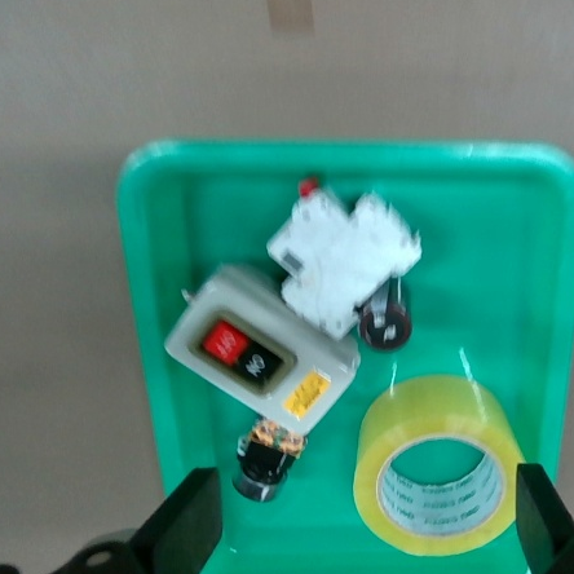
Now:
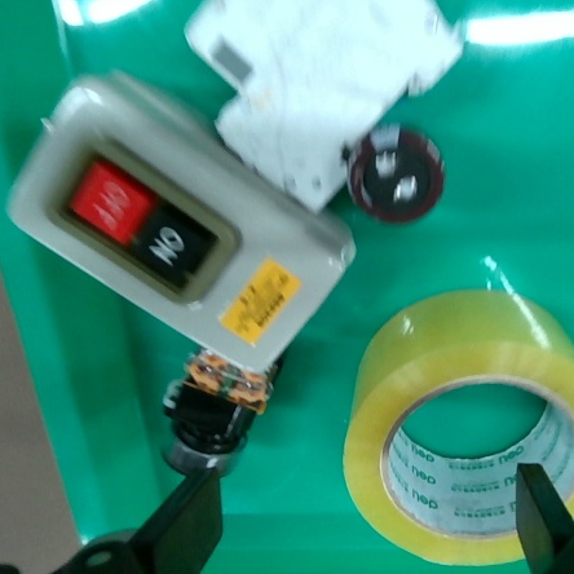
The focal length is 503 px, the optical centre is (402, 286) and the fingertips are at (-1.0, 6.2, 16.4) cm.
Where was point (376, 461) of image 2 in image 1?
[373, 487]
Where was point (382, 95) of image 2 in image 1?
[376, 278]
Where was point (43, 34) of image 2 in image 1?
[179, 238]
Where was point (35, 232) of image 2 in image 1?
[181, 359]
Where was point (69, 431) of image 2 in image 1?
[176, 470]
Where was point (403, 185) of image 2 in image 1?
[389, 330]
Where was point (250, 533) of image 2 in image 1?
[285, 540]
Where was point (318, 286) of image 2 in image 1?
[339, 384]
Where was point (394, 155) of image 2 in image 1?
[384, 316]
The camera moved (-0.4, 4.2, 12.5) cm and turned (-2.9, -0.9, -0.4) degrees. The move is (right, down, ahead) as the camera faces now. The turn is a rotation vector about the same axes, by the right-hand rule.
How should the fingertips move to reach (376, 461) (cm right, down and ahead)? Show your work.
Same point in image 1: (373, 487)
Lens distortion: small
Without the rotation = (373, 487) rotated by (2.9, 0.9, 0.4) degrees = (380, 458)
Parallax in x = 380 - 376 = 4 px, too small to triangulate
Estimated depth ≈ 19.5 cm
Right of the camera = (x - centre x) · depth / focal length = (376 - 402) · 19.5 / 503 = -1.0 cm
Down from the camera = (y - centre y) · depth / focal length = (461 - 286) · 19.5 / 503 = 6.8 cm
From the fingertips = (right, down, depth) - fingertips = (-1.0, 6.8, 19.5) - (-1.0, 6.2, 16.4) = (0.0, 0.6, 3.1) cm
If I closed now, would that point be between the fingertips? no
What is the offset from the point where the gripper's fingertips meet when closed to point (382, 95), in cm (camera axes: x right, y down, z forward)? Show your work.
Same point in image 1: (376, 278)
Lens distortion: small
Without the rotation = (376, 278) rotated by (2.9, 0.9, 0.4) degrees = (384, 252)
Parallax in y = 252 - 95 = 157 px
Pixels from centre = 252 - 286 = -34 px
Depth = (focal length · move down - pixels from centre · move ahead) / parallax = (503 · 4.2 - (-34) · 12.5) / 157 = (2112.6 - (-425)) / 157 = 2537.6 / 157 = 16.2 cm
Right of the camera = (x - centre x) · depth / focal length = (382 - 402) · 16.2 / 503 = -0.6 cm
Down from the camera = (y - centre y) · depth / focal length = (95 - 286) · 16.2 / 503 = -6.2 cm
From the fingertips = (right, down, depth) - fingertips = (-0.6, -6.2, 16.2) - (-1.0, 6.2, 16.4) = (0.4, -12.4, -0.2) cm
If I closed now, would that point be between the fingertips? no
